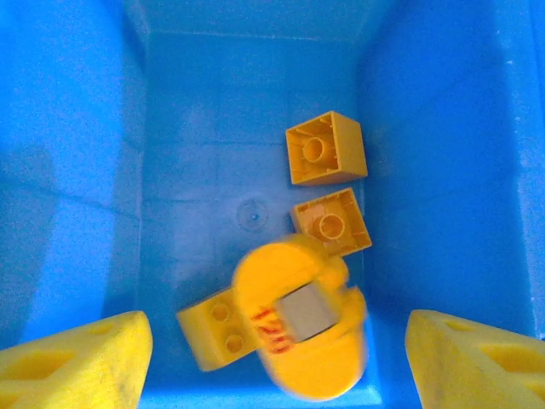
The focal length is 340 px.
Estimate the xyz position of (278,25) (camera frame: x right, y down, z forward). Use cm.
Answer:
(0.3, -10.4, 19.4)

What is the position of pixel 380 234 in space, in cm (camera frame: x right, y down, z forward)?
(5.5, 1.6, 17.0)

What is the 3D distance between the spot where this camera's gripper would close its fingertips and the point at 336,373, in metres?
0.051

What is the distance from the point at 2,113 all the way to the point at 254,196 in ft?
0.396

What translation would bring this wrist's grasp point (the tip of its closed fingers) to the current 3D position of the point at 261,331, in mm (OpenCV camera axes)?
(-6, 15, 36)

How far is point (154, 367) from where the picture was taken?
170 mm

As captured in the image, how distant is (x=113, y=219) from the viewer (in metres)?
0.149

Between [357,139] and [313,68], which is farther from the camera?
[313,68]

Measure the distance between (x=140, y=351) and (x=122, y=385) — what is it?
0.034ft

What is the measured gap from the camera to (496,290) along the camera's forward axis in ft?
0.316

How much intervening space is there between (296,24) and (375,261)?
14.1 cm

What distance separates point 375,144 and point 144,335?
141 mm

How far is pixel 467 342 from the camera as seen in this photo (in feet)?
0.232

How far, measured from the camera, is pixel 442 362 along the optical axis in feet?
0.246

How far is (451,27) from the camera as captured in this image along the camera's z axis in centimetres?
11.7

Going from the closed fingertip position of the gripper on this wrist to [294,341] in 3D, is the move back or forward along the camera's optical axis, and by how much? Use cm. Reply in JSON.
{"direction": "forward", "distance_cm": 3.5}

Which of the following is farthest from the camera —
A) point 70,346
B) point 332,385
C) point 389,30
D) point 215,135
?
point 215,135

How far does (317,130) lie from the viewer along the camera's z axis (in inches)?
7.00

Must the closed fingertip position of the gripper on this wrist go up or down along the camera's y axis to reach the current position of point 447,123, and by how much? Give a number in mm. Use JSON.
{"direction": "up", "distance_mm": 64}

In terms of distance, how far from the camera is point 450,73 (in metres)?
0.118

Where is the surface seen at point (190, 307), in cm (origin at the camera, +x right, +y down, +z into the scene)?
(-4.0, 5.0, 16.1)

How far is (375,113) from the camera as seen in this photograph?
17.8 centimetres

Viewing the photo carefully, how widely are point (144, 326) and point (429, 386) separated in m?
0.075

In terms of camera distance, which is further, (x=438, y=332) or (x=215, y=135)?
(x=215, y=135)

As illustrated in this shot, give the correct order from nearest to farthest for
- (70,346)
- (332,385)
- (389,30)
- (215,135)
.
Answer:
(70,346) < (332,385) < (389,30) < (215,135)

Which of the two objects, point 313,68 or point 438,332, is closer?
point 438,332

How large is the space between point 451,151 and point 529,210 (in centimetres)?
3.5
